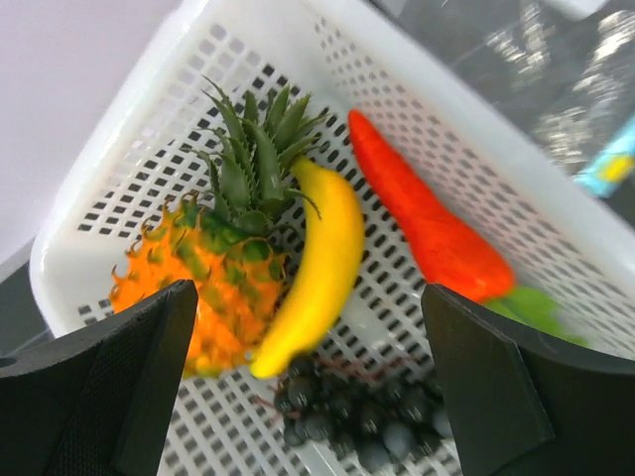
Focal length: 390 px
If the wrist camera were remounted upside down, on which side of the pineapple would the gripper show up in its photos, left or right? left
If this image is rotated 90 degrees clockwise, would the pineapple end up above or below the gripper? above
